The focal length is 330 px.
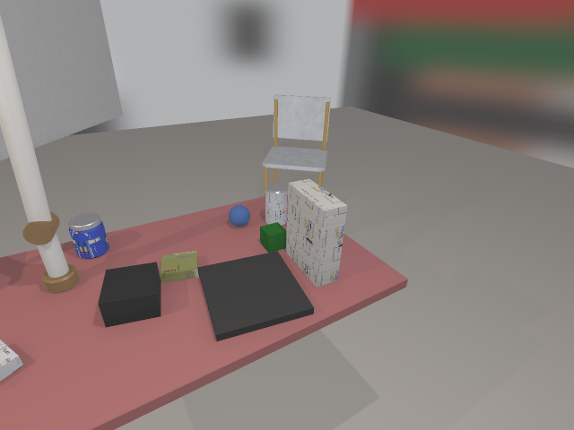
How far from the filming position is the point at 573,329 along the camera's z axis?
1674mm

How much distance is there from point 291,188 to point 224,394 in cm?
96.1

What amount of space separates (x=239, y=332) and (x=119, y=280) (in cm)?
27.8

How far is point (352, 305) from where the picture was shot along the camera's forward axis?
756mm

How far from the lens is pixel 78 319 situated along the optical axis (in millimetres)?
695

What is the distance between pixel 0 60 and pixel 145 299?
0.482 metres

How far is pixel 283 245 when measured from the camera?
3.070 ft

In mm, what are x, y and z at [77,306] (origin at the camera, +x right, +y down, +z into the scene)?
(-454, 199, 725)

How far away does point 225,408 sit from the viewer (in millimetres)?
1271

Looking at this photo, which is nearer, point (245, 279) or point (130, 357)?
point (130, 357)

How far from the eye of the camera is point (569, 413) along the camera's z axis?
1.296 metres

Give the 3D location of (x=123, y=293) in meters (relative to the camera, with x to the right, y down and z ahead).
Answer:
(-0.329, 0.158, 0.672)

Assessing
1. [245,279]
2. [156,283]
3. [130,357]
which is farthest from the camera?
[245,279]

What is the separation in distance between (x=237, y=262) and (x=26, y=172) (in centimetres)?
47.1

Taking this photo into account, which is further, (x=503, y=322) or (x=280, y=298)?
(x=503, y=322)

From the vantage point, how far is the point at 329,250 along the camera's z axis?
0.764 meters

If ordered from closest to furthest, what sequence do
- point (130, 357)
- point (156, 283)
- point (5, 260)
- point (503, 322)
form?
point (130, 357)
point (156, 283)
point (5, 260)
point (503, 322)

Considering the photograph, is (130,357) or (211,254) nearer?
(130,357)

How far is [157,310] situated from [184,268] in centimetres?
13.3

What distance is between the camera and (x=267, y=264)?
2.765ft

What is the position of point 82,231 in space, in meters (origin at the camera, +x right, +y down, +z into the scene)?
(-0.510, 0.041, 0.832)

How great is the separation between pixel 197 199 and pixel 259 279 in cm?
215.3

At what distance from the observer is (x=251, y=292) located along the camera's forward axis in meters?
0.752
